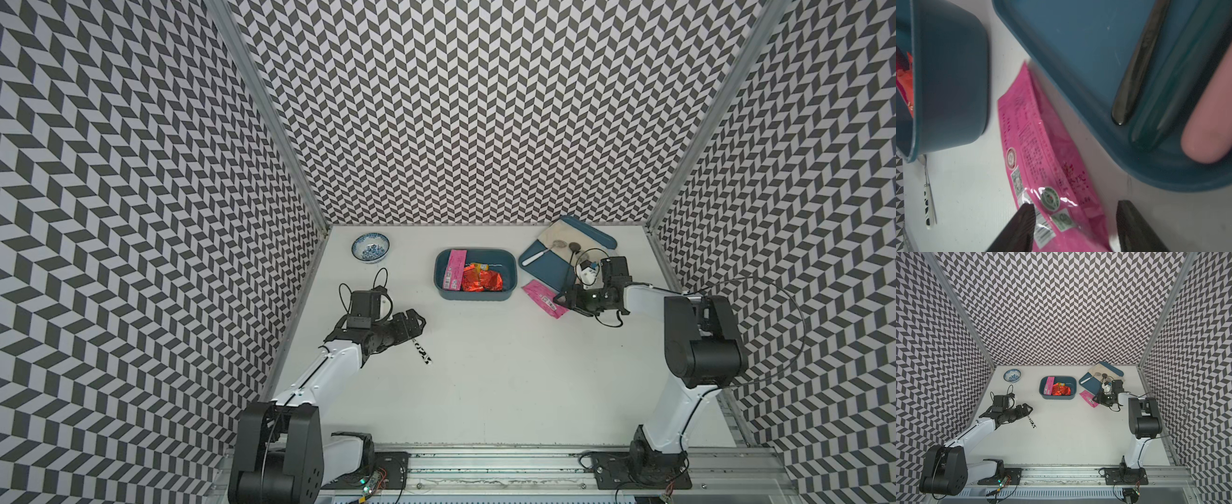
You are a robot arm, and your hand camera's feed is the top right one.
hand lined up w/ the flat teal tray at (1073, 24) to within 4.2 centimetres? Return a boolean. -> False
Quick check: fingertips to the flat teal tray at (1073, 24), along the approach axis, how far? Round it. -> 6 centimetres
